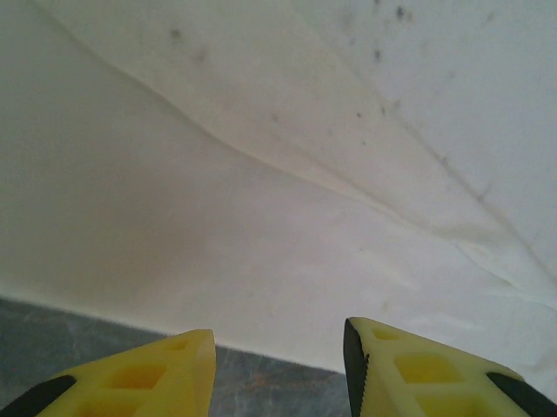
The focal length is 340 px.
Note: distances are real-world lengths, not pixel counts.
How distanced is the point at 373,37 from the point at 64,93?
0.300 feet

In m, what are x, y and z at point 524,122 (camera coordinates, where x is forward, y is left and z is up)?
(0.165, -0.122, 0.043)

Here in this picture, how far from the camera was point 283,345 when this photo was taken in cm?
15.3

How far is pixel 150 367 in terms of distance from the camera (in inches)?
2.66

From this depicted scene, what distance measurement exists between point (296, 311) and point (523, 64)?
0.146 meters

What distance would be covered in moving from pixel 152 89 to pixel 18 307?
0.071 m

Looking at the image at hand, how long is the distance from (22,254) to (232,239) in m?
0.060

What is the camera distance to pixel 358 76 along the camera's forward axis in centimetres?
11.3

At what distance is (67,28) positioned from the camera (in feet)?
0.247

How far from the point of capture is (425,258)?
6.89 inches

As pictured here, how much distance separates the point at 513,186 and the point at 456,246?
46 mm

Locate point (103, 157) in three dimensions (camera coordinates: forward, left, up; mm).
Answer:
(89, 45, 14)

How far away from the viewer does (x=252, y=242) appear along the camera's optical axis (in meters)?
0.122

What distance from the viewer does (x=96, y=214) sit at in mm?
94

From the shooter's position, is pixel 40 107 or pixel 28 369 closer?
pixel 40 107

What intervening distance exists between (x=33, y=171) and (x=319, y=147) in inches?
3.29

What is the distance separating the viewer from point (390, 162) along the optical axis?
0.136 m

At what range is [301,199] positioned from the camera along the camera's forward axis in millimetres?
124

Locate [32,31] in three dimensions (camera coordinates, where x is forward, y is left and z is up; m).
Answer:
(0.073, 0.052, 0.038)

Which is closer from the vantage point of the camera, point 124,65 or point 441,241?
point 124,65

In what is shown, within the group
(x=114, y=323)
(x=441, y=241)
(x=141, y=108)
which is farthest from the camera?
(x=441, y=241)

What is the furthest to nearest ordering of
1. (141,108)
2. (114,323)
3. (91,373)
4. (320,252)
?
(320,252)
(114,323)
(141,108)
(91,373)

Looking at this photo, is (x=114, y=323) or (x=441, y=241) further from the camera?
(x=441, y=241)
